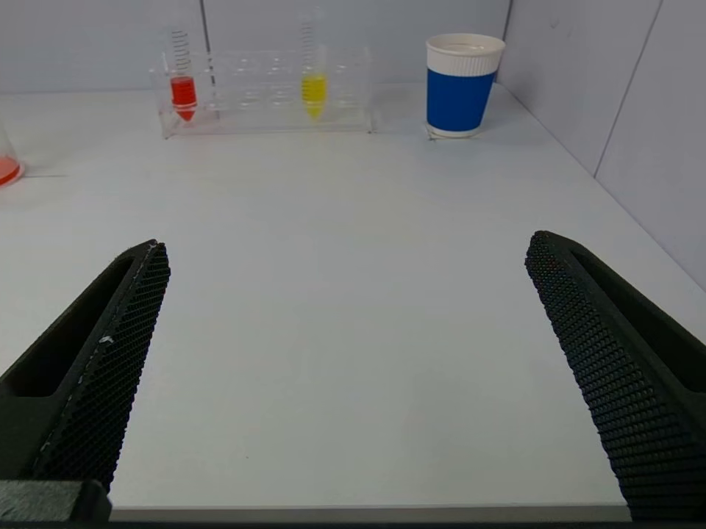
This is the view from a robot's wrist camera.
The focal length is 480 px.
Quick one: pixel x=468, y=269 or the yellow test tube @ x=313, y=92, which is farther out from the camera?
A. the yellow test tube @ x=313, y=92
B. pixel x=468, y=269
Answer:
A. the yellow test tube @ x=313, y=92
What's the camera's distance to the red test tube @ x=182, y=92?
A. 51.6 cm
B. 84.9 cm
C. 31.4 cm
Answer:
A. 51.6 cm
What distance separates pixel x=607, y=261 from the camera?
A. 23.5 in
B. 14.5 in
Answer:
B. 14.5 in
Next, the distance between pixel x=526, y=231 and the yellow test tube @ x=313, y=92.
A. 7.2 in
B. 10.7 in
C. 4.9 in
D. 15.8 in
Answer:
B. 10.7 in
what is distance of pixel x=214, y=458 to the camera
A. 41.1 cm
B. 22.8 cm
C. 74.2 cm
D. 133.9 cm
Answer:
B. 22.8 cm
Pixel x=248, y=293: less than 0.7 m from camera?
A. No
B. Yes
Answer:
B. Yes
